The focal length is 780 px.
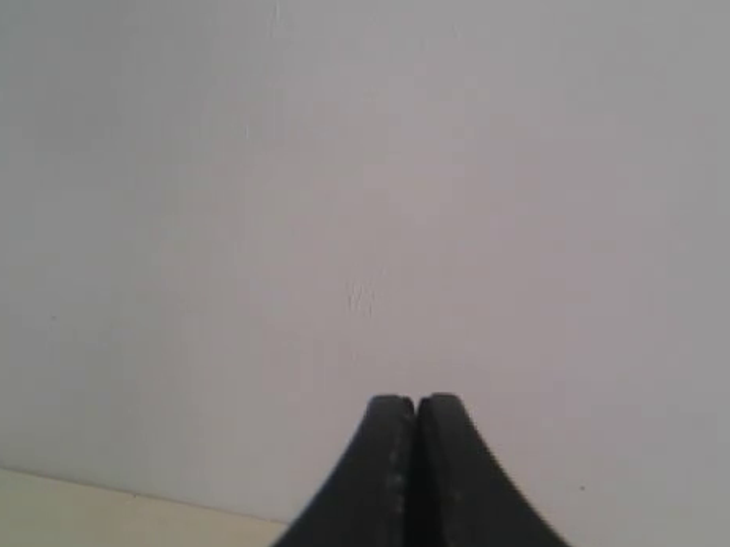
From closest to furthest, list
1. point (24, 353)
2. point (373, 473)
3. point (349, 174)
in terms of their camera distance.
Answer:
point (373, 473) < point (349, 174) < point (24, 353)

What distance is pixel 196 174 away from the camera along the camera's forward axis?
464 millimetres

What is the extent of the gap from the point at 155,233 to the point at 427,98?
185mm

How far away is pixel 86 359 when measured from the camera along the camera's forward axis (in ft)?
1.716

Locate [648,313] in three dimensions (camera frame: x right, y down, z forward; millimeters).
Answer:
(173, 25, 468)

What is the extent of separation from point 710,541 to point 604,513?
7.6 cm

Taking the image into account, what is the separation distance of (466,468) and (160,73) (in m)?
0.394

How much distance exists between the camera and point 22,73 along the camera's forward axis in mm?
449

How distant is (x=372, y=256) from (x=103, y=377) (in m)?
0.198

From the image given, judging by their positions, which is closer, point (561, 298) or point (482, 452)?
point (482, 452)

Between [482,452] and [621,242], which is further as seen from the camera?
[621,242]

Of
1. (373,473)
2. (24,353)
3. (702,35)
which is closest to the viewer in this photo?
(373,473)

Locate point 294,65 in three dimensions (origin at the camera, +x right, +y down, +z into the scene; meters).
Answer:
(-0.039, -0.115, 0.431)

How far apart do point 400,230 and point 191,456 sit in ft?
0.719

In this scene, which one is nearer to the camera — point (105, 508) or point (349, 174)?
point (349, 174)

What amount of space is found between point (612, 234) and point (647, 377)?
100 millimetres

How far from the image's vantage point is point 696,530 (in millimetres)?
529

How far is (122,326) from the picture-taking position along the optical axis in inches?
20.11

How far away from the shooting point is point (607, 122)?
0.424 m

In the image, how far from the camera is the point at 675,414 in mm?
495

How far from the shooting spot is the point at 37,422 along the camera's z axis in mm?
547

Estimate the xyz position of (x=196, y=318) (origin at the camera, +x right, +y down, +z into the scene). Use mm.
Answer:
(-106, 28, 503)

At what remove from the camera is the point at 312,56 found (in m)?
0.427
